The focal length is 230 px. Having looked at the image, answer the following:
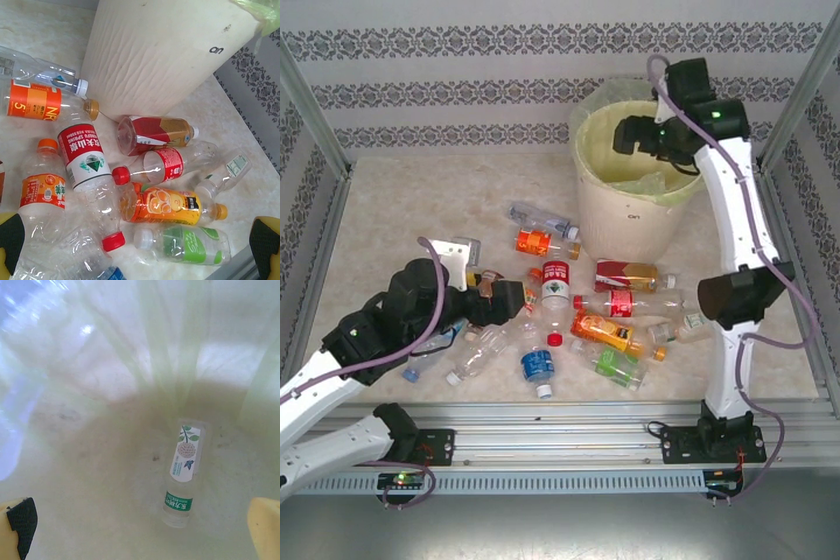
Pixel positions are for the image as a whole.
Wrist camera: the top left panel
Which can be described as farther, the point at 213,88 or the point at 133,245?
the point at 213,88

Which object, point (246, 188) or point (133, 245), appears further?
point (246, 188)

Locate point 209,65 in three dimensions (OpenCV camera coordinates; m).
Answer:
(0.107, -0.114, 0.353)

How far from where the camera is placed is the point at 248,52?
748 millimetres

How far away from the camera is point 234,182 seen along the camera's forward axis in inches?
18.78

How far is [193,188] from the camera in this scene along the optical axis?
486 mm

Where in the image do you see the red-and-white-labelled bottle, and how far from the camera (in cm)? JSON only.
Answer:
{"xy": [83, 153], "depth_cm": 33.9}

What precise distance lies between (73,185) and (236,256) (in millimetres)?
348

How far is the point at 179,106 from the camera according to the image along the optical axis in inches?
23.79

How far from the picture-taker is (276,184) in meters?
0.63

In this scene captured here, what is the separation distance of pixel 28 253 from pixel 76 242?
0.202 ft

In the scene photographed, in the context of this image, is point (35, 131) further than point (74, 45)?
No

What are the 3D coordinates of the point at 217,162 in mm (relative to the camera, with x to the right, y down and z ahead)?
(168, 47, 499)

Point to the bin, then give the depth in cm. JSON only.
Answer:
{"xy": [174, 52], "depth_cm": 31.8}

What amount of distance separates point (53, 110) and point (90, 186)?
0.14 metres

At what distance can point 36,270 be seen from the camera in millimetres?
292

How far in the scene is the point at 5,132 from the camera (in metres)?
0.36

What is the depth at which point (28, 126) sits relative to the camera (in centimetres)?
38.5

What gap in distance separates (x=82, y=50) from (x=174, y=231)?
441 millimetres

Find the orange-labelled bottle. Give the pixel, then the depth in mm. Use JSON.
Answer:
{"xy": [33, 108], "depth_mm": 355}
